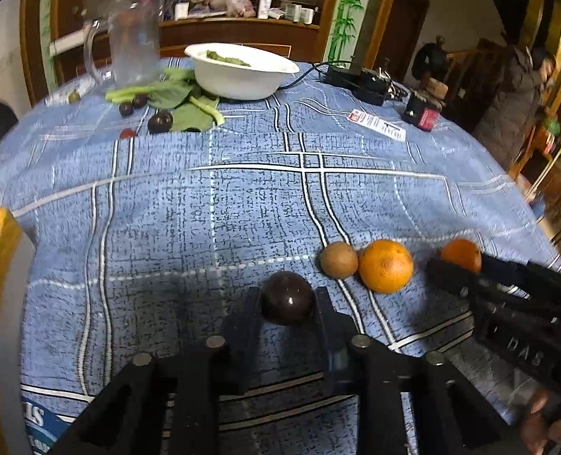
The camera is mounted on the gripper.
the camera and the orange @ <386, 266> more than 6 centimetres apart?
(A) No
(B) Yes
(B)
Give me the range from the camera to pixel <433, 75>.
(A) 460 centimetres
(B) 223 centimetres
(B)
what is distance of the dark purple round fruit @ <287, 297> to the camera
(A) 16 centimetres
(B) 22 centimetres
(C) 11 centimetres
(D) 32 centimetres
(C)
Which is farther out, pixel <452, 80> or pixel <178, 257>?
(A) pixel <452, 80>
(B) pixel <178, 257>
(A)
